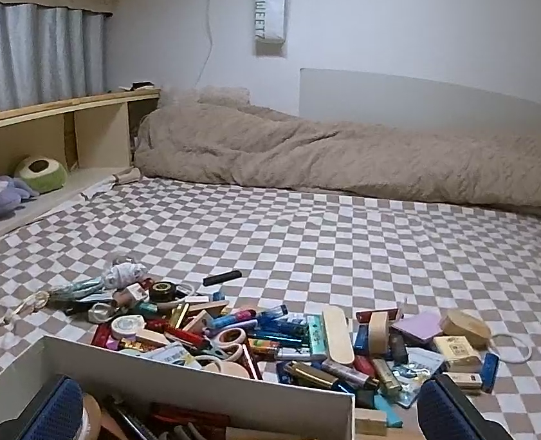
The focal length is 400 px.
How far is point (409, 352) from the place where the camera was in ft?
1.611

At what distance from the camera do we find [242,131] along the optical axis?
135.5 cm

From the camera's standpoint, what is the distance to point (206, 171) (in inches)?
52.22

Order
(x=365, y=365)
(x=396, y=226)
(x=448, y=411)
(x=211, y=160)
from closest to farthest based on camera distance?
1. (x=448, y=411)
2. (x=365, y=365)
3. (x=396, y=226)
4. (x=211, y=160)

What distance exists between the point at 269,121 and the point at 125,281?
0.895 m

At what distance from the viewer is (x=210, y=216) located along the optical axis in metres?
1.053

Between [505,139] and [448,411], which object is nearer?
[448,411]

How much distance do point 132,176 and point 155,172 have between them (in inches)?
3.79

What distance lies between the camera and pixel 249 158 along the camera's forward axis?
1340mm

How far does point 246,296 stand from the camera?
68.3cm

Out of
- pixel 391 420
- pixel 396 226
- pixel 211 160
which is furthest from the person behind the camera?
pixel 211 160

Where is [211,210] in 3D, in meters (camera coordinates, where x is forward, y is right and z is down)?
(1.106, -0.163, -0.028)

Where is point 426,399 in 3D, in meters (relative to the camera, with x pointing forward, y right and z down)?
(0.099, 0.045, 0.050)

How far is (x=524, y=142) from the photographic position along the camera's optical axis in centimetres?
120.8

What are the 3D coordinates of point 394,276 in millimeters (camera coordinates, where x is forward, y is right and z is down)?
(760, 248, 108)

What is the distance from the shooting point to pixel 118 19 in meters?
1.567

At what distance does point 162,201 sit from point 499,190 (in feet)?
3.434

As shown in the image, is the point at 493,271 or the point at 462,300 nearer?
the point at 462,300

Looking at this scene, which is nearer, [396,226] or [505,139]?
[396,226]

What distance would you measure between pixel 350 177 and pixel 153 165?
26.62 inches

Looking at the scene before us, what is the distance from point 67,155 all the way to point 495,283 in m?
1.458

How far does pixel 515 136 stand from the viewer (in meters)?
1.241

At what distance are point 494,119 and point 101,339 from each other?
5.035 ft
